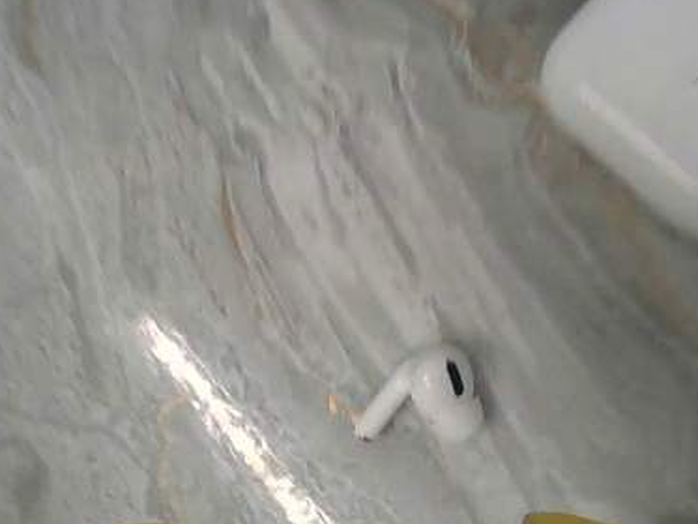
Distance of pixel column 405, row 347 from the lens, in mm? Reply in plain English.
The z-distance from the camera to pixel column 405, row 347 is 180 millimetres.
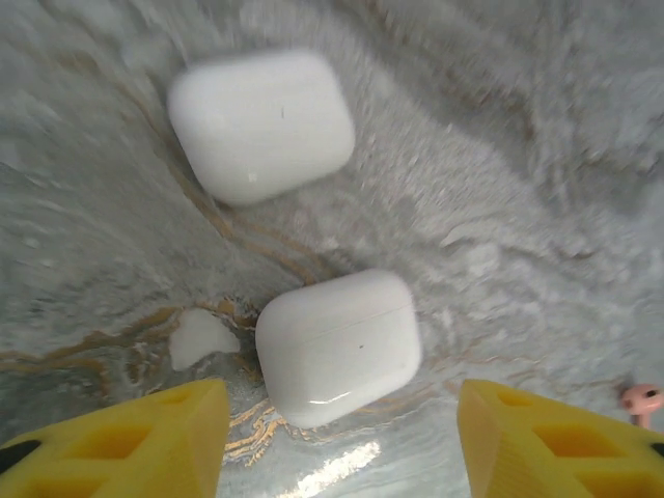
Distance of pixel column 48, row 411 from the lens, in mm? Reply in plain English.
The z-distance from the camera to pixel column 48, row 411 is 109 millimetres.
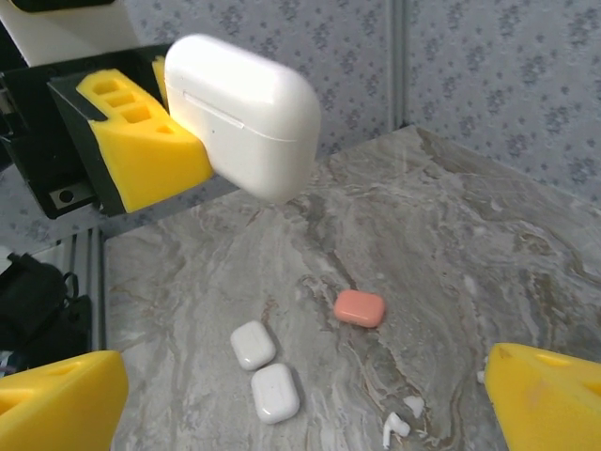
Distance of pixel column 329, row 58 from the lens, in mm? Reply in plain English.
The z-distance from the camera to pixel column 329, row 58 is 769 millimetres.
